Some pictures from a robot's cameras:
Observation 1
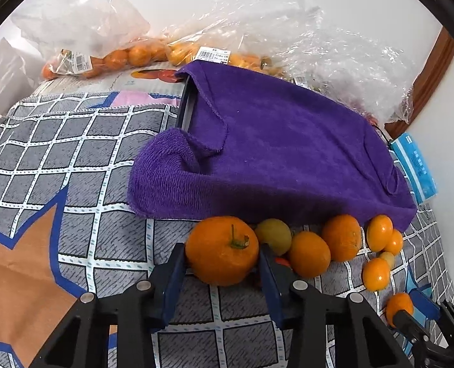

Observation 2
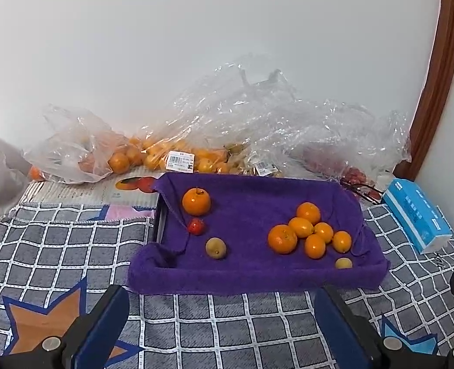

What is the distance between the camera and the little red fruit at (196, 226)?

14.6 inches.

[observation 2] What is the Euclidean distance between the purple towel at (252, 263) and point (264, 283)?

Just about 1.9 inches.

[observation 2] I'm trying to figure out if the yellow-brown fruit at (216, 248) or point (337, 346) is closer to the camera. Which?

point (337, 346)

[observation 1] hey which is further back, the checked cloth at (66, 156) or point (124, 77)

My answer is point (124, 77).

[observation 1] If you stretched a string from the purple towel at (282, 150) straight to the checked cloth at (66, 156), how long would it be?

roughly 8.6 inches

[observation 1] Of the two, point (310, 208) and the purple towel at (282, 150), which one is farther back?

My answer is the purple towel at (282, 150).

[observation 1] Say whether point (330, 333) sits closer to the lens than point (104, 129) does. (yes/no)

yes

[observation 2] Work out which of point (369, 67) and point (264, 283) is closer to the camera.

Point (264, 283), it seems.

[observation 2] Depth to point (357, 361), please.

About 2.5 inches.

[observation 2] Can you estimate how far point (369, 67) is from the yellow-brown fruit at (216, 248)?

21.7 inches or so.

